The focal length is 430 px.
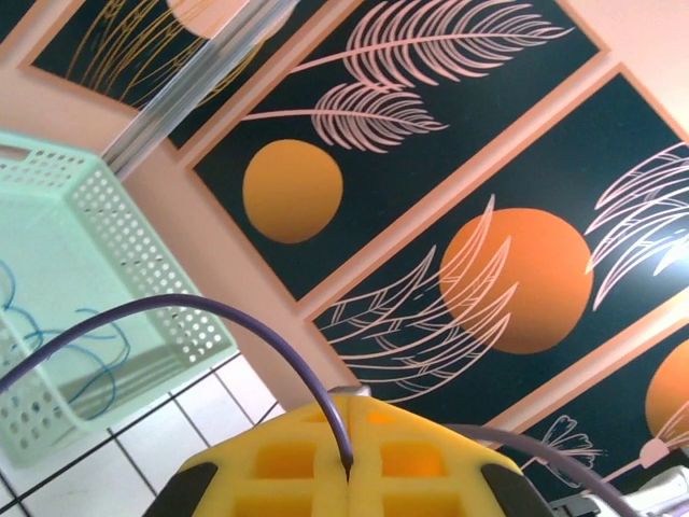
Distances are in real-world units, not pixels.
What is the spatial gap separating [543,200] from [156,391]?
0.584 metres

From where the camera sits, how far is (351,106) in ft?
2.299

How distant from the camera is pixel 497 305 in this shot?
0.675 m

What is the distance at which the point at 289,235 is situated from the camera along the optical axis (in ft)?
2.425

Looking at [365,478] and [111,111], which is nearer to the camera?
[365,478]

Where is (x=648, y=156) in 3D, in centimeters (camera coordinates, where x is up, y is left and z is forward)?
(15.2, -44.7, 61.4)

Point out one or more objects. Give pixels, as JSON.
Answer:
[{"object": "dark purplish wire", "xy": [163, 301]}]

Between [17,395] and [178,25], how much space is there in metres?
0.552

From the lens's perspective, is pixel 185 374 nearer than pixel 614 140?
Yes

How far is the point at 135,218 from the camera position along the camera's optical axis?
570 millimetres

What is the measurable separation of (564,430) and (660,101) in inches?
20.11

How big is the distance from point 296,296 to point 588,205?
0.485 metres

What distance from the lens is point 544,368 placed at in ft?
2.186

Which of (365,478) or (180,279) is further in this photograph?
(180,279)

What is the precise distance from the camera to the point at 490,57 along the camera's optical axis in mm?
650

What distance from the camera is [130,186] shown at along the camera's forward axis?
794 millimetres

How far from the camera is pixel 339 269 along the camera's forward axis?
0.725 metres

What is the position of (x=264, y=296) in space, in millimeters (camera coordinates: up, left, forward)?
(-63, 138, 755)
